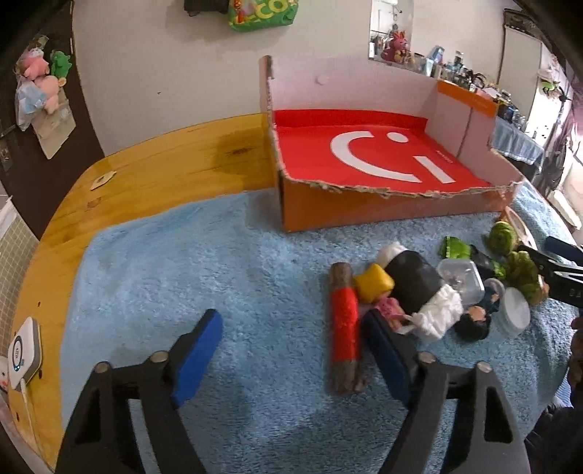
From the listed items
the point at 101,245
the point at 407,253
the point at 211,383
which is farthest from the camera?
the point at 101,245

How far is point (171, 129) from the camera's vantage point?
107.8 cm

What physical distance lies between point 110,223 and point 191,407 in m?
0.215

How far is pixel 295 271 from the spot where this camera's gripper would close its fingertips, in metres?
0.027

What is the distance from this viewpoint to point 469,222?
172 mm

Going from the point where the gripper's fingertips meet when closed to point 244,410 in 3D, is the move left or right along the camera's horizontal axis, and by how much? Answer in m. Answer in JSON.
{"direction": "left", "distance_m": 0.024}

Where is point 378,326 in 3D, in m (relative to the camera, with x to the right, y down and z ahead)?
(0.040, 0.034, 0.093)

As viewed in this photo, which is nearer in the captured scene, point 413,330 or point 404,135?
point 413,330

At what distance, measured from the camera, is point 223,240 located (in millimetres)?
160

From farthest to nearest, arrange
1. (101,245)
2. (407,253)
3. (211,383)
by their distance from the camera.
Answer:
(101,245) → (407,253) → (211,383)

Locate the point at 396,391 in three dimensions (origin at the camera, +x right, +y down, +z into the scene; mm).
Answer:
(39, 52, 66)

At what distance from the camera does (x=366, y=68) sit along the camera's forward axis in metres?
0.223

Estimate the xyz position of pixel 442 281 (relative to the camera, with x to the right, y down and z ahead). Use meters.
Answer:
(0.093, 0.018, 0.115)

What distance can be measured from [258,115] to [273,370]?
0.411 metres

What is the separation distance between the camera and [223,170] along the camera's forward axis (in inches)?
9.18

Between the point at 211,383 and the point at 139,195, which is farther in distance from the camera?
the point at 139,195

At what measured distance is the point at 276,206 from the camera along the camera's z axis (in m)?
0.180

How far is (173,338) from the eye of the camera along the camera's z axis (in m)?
0.116

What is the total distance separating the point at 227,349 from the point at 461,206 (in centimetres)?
21.9

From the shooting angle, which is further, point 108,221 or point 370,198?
point 108,221

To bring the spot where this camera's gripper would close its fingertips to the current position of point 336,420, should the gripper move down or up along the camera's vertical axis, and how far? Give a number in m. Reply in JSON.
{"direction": "down", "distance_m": 0.050}

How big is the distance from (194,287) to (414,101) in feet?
1.291

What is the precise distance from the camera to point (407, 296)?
11.4 cm

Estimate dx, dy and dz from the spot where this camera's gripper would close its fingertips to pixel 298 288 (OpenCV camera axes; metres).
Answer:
(0.005, -0.013, 0.006)

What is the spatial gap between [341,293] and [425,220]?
116mm

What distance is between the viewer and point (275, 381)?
10.3 centimetres

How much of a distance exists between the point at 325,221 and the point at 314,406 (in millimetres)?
118
